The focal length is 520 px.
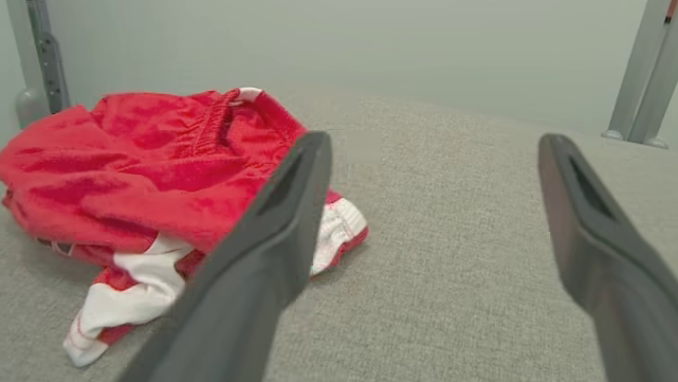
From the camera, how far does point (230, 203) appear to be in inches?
11.54

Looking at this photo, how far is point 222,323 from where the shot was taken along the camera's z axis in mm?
72

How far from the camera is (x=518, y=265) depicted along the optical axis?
302 mm

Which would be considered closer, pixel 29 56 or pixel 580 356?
pixel 580 356

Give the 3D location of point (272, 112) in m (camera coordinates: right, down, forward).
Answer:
(-0.050, -0.061, 0.407)

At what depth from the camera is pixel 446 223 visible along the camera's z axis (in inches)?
13.11

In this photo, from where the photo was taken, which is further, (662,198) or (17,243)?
(662,198)

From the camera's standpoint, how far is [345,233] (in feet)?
0.96

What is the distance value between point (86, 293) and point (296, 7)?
2.013ft

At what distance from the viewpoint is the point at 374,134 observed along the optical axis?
1.419 ft

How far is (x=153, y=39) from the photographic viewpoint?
91.2cm

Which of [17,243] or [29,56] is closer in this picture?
[17,243]

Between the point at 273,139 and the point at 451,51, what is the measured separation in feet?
1.54

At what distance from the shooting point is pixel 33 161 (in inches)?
12.80

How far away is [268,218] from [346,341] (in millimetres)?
192

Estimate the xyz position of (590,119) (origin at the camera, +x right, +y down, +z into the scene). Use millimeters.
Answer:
(391, -109, 750)

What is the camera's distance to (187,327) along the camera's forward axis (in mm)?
71

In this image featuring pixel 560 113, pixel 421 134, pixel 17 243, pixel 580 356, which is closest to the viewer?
pixel 580 356

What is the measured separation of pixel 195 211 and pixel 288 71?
62.0 cm

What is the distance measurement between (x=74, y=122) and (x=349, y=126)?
20.2cm

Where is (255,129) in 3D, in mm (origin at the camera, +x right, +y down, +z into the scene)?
(-60, -46, 390)

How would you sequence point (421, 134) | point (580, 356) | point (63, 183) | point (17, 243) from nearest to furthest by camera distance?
point (580, 356) → point (63, 183) → point (17, 243) → point (421, 134)

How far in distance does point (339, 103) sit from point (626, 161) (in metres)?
0.27
